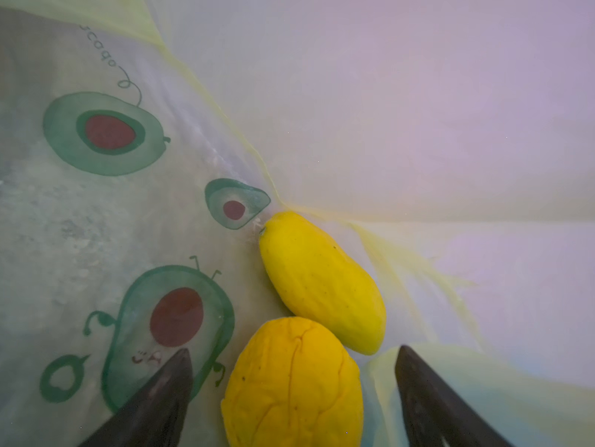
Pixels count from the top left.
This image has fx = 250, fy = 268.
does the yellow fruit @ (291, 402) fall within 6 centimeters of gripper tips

Yep

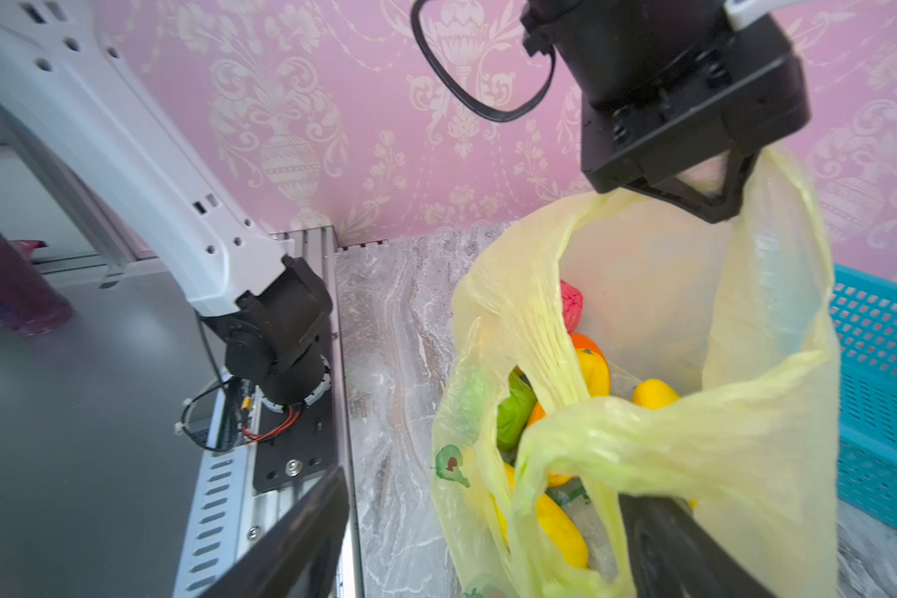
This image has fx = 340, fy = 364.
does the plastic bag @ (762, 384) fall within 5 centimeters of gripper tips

Nope

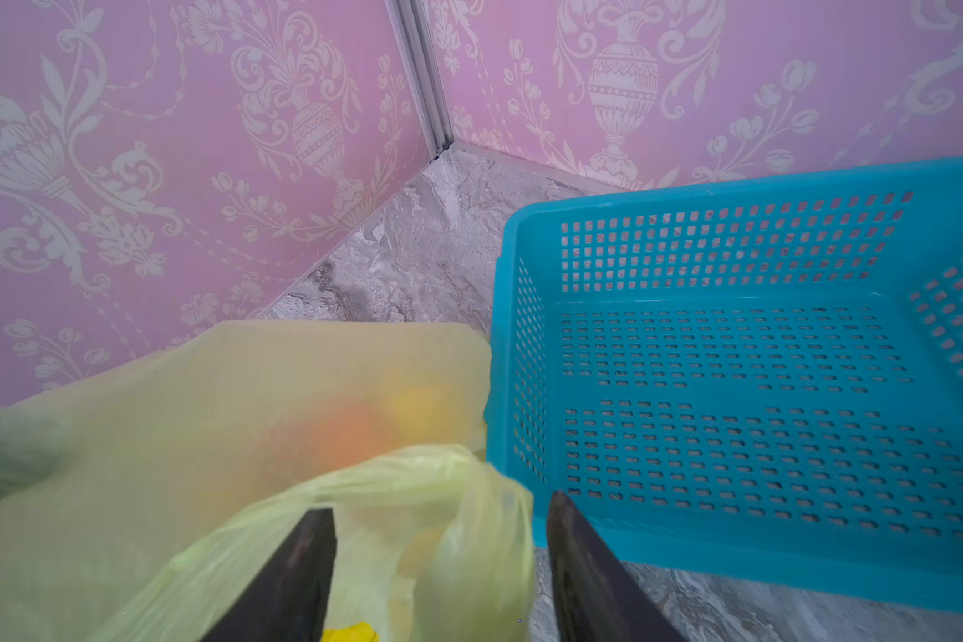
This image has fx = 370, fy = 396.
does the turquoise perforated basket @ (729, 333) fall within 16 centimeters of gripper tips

Nope

